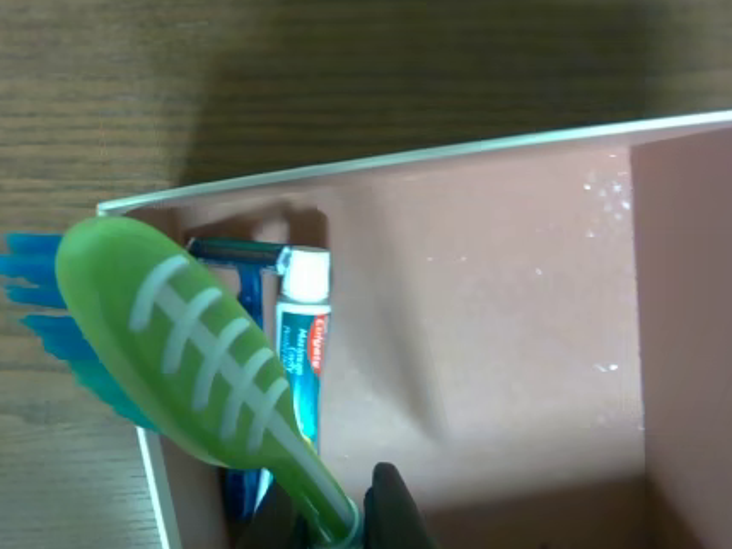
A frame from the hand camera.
<question>Left or right of the claw is the toothbrush near <174, 338>?</question>
<answer>Left</answer>
<question>Left or right of the claw is the container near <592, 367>?</question>
<answer>Right</answer>
<question>How far forward until the jaws are level with the container?</question>
<answer>13.3 cm</answer>
